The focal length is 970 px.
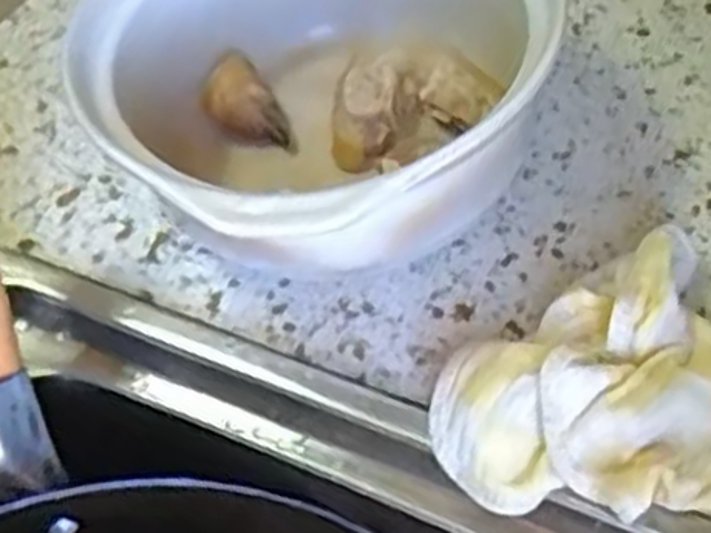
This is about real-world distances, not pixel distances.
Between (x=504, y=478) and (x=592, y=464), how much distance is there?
32 millimetres

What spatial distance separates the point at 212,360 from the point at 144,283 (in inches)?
2.27

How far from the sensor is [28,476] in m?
0.418

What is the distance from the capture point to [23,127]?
53.3cm

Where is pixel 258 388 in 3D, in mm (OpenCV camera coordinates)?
(-38, 49, 421)

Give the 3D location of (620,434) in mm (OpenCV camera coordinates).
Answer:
(97, 61, 353)

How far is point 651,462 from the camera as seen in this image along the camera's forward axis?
349 mm

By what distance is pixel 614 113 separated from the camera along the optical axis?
475mm

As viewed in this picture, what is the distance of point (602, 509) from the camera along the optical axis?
1.161 feet

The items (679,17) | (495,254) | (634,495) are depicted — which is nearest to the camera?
(634,495)

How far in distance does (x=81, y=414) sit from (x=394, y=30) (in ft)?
0.735

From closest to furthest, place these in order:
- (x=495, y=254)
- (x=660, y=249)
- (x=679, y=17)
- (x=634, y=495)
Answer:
(x=634, y=495) → (x=660, y=249) → (x=495, y=254) → (x=679, y=17)

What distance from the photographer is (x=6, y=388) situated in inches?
16.35

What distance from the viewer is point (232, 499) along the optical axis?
0.436 m

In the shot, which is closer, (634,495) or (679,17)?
(634,495)

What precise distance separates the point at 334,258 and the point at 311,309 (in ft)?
0.146

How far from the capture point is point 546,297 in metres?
0.420

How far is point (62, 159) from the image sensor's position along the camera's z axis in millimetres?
515

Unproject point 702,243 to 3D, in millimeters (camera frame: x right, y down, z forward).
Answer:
(156, -10, 422)

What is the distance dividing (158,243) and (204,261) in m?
0.028

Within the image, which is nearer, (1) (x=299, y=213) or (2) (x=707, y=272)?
(1) (x=299, y=213)

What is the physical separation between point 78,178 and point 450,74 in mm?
191

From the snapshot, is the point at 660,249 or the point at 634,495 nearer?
the point at 634,495
